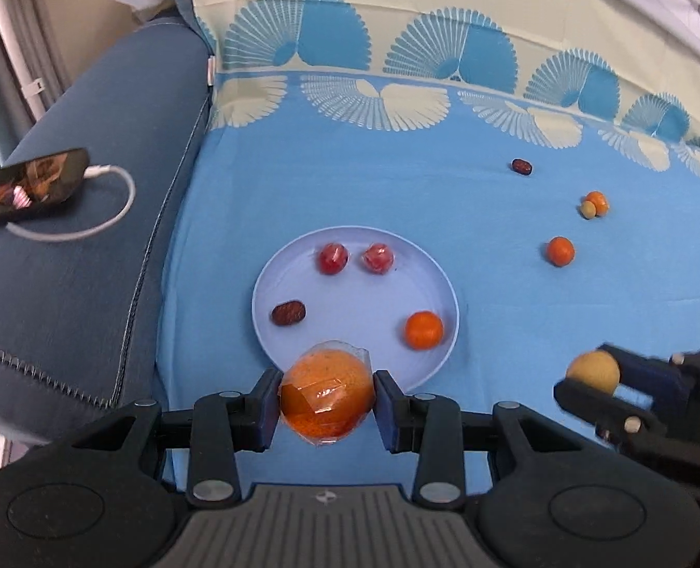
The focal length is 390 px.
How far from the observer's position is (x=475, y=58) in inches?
24.64

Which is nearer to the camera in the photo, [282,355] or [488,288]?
[282,355]

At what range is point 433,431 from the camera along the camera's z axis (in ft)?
0.275

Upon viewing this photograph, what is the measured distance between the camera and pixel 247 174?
50.5cm

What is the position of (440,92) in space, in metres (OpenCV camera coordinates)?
(0.177, -0.366, 0.661)

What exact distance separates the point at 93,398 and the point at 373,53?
681 mm

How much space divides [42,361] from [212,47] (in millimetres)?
589

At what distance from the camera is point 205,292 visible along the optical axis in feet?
1.248

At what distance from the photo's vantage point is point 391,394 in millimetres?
115

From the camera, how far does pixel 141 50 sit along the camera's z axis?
0.448 metres

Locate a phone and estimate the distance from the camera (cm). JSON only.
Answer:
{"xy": [11, 192], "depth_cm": 22.6}

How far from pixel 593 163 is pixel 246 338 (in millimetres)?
671

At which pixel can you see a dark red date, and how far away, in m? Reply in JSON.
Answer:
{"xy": [289, 311], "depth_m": 0.361}

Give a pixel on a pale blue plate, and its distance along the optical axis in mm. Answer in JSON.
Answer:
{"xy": [356, 270], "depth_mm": 415}

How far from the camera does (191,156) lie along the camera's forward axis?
49.6 centimetres

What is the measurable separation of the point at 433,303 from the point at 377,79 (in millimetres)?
480

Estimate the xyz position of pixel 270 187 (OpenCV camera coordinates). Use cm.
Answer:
(-10.5, -12.8, 49.3)

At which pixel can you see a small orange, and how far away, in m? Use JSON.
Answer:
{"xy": [423, 329], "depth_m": 0.355}

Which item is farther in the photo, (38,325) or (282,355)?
(282,355)

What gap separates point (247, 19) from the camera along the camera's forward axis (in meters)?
0.534

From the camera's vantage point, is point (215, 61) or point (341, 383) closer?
point (341, 383)

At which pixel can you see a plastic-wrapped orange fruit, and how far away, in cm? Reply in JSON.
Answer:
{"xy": [325, 397], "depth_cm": 12.3}
